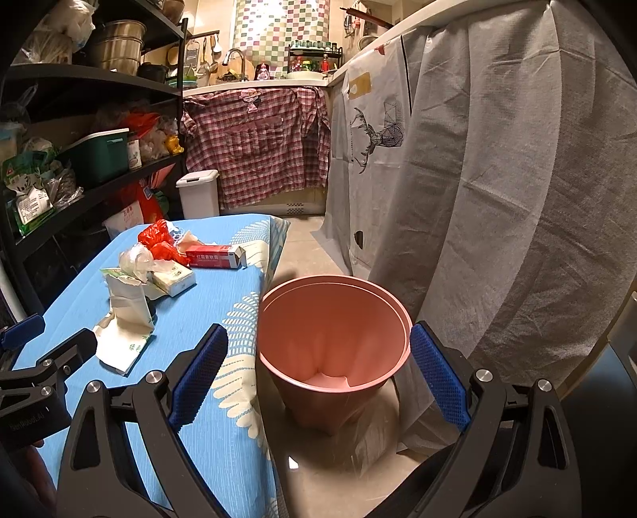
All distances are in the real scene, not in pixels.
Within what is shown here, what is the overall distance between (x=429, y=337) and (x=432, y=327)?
33.6 cm

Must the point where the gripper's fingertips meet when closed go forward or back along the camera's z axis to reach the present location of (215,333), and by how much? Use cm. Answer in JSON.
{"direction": "back", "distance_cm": 3.0}

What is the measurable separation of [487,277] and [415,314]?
0.709 ft

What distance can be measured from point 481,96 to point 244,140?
119.8cm

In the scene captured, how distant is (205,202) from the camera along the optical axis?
1.094m

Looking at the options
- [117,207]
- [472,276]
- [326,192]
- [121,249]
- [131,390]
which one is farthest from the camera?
[326,192]

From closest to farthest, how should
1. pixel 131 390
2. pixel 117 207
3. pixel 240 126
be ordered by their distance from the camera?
pixel 131 390 < pixel 117 207 < pixel 240 126

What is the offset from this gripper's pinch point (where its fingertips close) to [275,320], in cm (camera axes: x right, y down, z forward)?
(-7.7, 7.0, 29.5)

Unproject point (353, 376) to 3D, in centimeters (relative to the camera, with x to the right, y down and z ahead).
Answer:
(7.9, 26.1, 50.8)

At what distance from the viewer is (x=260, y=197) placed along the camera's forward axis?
1.323 m

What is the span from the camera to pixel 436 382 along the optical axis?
7.9 centimetres

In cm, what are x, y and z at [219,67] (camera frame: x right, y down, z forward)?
(-71.9, -140.7, 124.5)

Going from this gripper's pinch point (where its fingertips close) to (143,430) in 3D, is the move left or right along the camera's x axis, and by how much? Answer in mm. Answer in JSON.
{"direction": "left", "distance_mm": 50}

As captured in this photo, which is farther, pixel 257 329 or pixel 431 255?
pixel 431 255

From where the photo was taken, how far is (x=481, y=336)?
0.233 m

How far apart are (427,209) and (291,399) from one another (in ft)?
1.213

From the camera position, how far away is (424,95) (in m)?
0.315

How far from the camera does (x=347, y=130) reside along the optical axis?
646mm

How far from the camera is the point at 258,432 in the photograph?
189mm

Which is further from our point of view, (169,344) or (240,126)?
(240,126)

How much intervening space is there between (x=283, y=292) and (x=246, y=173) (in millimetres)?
1027

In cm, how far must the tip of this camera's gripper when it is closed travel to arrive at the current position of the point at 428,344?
5.9

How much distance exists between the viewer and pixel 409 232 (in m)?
0.415

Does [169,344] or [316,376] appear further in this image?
[316,376]

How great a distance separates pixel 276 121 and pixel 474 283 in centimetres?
122.8

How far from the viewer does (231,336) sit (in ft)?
0.912

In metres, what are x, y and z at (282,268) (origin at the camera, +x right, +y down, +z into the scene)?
(-0.150, 0.029, 1.008)
